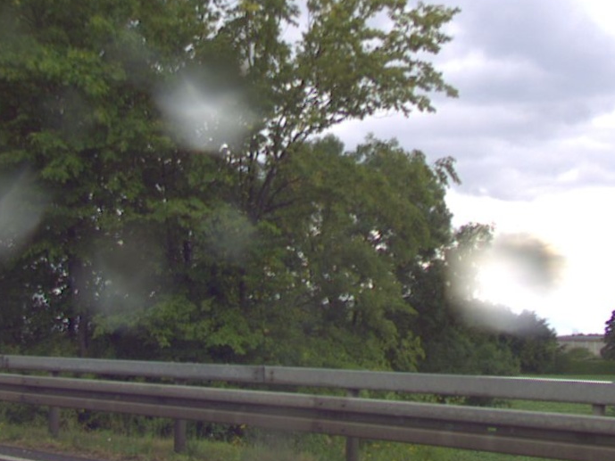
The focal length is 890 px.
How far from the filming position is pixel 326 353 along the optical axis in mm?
14517

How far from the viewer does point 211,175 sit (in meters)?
13.2

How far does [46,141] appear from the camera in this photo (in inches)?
493

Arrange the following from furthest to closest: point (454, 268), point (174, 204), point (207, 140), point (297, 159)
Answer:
1. point (454, 268)
2. point (174, 204)
3. point (207, 140)
4. point (297, 159)

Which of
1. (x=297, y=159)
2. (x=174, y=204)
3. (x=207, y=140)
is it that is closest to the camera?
(x=297, y=159)

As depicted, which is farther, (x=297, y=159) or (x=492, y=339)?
(x=492, y=339)

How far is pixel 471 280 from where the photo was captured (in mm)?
30707

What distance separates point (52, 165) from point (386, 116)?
6.00 meters

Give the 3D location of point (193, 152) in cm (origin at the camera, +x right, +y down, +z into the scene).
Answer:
(-189, -125, 1472)

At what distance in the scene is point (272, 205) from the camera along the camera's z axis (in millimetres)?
15923

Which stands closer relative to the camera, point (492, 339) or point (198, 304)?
point (198, 304)

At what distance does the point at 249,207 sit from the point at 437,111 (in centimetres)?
373

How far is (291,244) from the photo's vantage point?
14.3 m

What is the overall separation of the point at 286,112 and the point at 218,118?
3.78 feet

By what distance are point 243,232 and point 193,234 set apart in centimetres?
147

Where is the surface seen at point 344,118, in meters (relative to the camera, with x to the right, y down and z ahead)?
(0.61, -1.81, 15.25)

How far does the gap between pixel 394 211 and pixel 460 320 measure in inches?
729

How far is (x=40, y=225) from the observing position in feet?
47.2

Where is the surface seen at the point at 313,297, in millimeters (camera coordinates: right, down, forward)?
(102, 1097, 15144)

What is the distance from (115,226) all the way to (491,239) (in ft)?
72.2

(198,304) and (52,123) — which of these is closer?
(52,123)

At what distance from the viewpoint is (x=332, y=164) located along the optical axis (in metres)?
13.7

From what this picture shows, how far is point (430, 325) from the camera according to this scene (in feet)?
101
